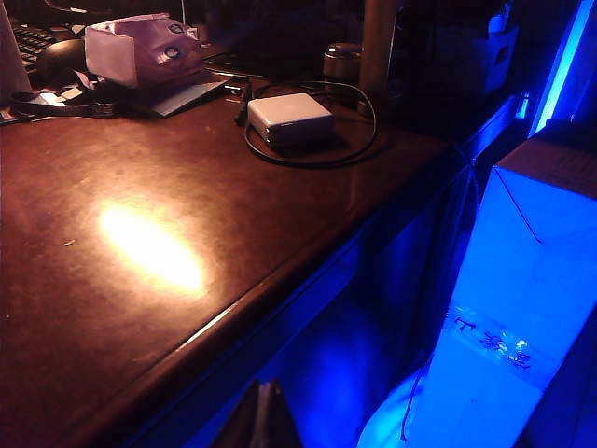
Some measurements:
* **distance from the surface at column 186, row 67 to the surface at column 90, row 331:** 458 millimetres
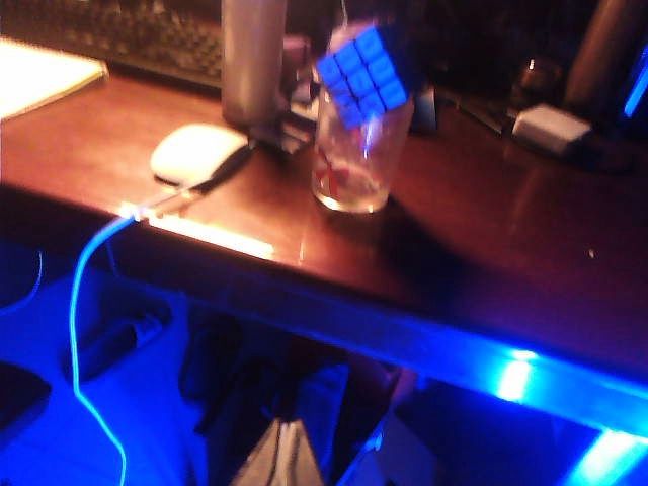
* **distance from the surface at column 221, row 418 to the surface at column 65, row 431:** 336 millimetres
